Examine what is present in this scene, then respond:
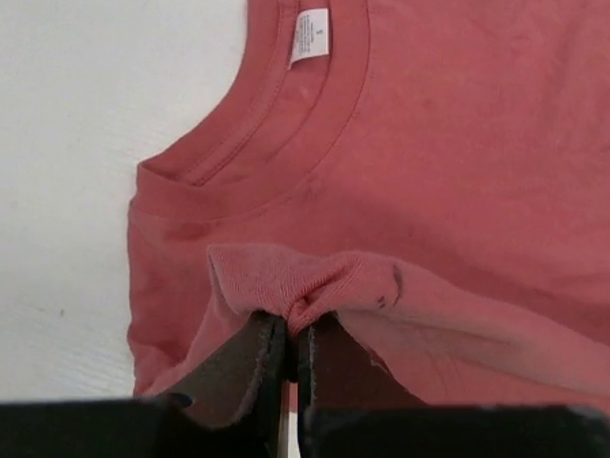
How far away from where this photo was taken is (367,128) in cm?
28.3

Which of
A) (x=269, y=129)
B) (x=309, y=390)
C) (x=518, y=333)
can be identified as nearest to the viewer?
(x=309, y=390)

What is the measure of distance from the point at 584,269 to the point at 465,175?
0.270 ft

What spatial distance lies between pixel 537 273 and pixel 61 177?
257 millimetres

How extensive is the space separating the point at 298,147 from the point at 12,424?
0.830 ft

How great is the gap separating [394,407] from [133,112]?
252 mm

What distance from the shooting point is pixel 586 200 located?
0.944ft

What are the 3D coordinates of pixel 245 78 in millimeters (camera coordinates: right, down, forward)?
(-32, -82, 285)

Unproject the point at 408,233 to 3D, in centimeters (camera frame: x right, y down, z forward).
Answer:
(5.5, 0.2, 28.1)

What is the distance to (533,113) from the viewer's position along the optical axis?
28.9cm

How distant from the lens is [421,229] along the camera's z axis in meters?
0.281

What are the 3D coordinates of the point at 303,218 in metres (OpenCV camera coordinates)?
(0.000, -0.006, 0.282)

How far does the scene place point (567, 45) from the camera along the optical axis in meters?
0.294

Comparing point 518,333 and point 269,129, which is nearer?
point 518,333

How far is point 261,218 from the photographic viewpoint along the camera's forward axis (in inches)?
11.01

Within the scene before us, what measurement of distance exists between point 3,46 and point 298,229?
0.187 meters

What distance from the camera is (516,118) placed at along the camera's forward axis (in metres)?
0.288

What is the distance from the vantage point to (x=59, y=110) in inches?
11.17

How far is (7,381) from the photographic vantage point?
0.891 ft

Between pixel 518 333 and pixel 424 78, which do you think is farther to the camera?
pixel 424 78

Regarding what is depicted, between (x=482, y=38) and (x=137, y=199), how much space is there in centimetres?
21.0

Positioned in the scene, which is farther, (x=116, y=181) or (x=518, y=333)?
(x=116, y=181)

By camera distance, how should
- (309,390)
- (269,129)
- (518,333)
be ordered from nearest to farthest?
1. (309,390)
2. (518,333)
3. (269,129)
